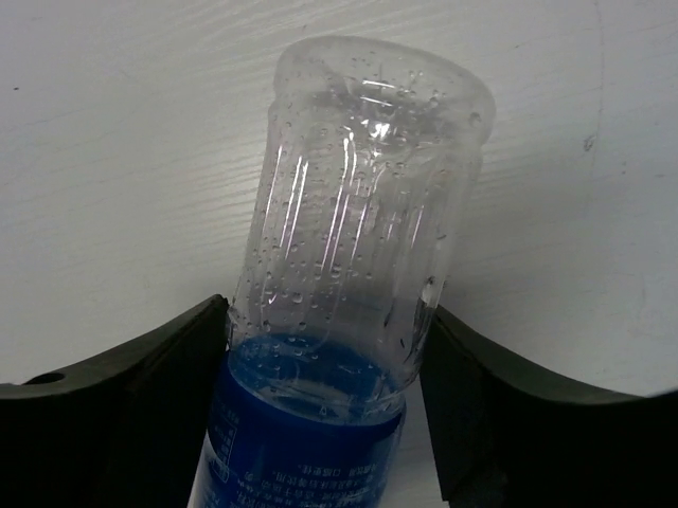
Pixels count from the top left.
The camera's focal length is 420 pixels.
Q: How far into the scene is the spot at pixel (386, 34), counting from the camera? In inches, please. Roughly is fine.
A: The spot at pixel (386, 34) lies at roughly 6 in from the camera.
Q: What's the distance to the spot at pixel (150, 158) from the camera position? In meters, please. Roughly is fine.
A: The distance from the camera to the spot at pixel (150, 158) is 0.16 m.
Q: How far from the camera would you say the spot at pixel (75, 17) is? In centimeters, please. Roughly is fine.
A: The distance from the camera to the spot at pixel (75, 17) is 16 cm.
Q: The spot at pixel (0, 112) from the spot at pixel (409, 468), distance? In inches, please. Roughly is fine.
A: The spot at pixel (409, 468) lies at a distance from the spot at pixel (0, 112) of about 9 in.
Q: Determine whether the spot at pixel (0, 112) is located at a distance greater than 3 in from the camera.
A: Yes
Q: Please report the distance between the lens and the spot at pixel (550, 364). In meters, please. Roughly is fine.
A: The depth of the spot at pixel (550, 364) is 0.16 m.
